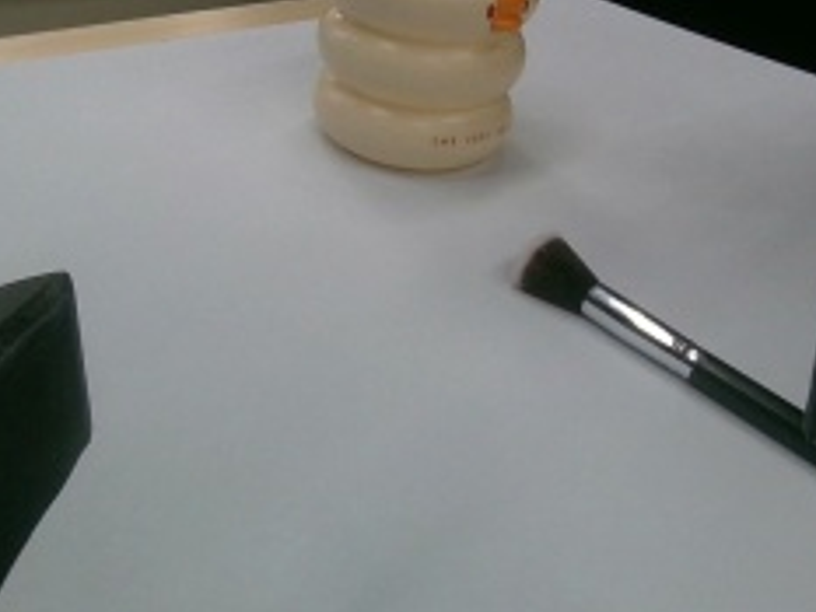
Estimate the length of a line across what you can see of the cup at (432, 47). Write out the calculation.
Physical size: about 9.4 cm
Opposite edges: (319, 41), (522, 53)
Size in the image = sqrt((522 - 319)^2 + (53 - 41)^2) = 203 px
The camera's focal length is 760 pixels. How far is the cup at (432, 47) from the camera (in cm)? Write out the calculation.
Depth = focal length * physical size / size in the image = 760 * 9.4 / 203 = 35.2 cm
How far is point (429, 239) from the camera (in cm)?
31.8
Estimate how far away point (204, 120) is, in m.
0.389
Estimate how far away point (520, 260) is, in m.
0.313
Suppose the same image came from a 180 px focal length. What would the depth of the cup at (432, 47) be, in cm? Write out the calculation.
Depth = focal length * physical size / size in the image = 180 * 9.4 / 203 = 8.3 cm
